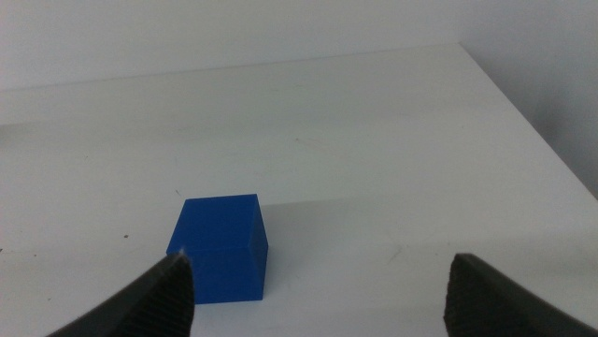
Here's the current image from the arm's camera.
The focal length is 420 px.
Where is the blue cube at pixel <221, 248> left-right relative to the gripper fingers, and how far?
For the fingers to line up with the blue cube at pixel <221, 248>, the hand should shift 51 mm to the left.
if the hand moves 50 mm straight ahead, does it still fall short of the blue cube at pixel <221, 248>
Yes.
